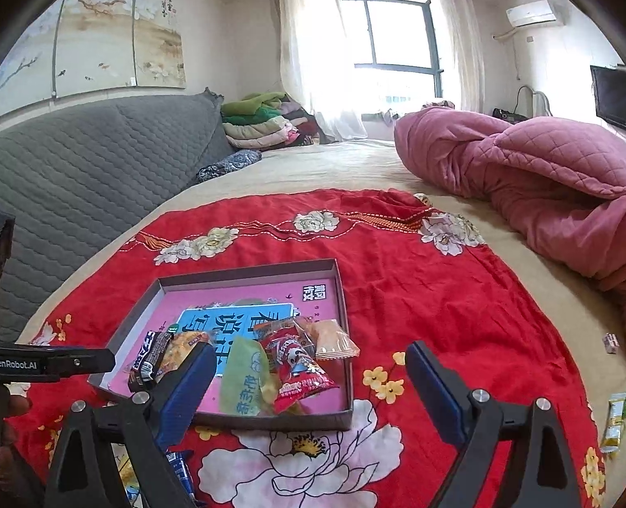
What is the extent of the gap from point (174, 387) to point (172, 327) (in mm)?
279

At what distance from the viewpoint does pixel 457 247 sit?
0.396 m

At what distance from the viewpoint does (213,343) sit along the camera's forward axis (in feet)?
0.874

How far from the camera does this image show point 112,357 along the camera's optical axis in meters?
0.133

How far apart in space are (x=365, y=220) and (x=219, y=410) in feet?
1.373

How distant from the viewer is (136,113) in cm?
82.7

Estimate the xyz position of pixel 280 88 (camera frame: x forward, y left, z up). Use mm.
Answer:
(2263, 341, 1794)

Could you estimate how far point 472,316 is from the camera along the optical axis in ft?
0.818

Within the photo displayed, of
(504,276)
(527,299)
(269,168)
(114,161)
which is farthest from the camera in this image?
(269,168)

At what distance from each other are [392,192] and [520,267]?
30.6 cm

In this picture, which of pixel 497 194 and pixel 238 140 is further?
pixel 238 140

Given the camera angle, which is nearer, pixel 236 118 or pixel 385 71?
pixel 236 118

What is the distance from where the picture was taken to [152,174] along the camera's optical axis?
0.930 meters

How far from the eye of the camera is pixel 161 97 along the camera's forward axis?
3.472 feet

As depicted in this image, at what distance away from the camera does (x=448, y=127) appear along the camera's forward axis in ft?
1.798

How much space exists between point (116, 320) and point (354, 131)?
2.565 metres

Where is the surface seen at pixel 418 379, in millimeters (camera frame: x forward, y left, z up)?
(88, -44, -52)

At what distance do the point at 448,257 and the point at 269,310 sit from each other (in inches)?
11.36

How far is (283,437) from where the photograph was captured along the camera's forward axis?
16.6 cm

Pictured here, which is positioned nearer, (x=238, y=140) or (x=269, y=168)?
(x=269, y=168)

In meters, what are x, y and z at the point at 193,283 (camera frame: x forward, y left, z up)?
(0.371, 0.193, -0.045)

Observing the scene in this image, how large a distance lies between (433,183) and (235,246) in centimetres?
58.7

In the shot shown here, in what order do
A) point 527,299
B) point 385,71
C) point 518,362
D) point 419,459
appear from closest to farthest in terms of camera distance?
point 419,459 < point 518,362 < point 527,299 < point 385,71
